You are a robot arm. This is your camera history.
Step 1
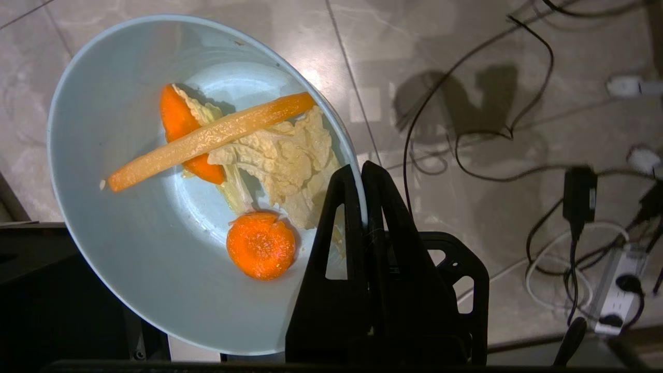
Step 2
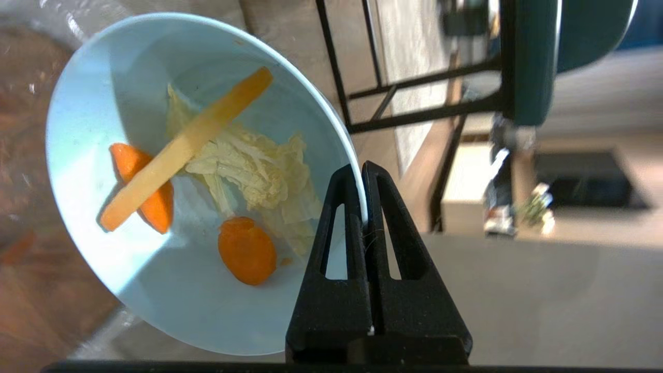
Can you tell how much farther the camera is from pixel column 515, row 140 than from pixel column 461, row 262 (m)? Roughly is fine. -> It's 3.80 m farther away.
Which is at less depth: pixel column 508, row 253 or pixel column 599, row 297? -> I'd say pixel column 599, row 297.
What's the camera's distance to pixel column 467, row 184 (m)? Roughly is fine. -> That's 2.90 m.
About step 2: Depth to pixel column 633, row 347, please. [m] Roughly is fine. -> It's 0.47 m away.
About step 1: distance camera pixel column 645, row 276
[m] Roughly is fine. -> Approximately 0.74 m.
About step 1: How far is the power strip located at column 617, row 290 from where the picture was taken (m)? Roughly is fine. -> Around 0.75 m.
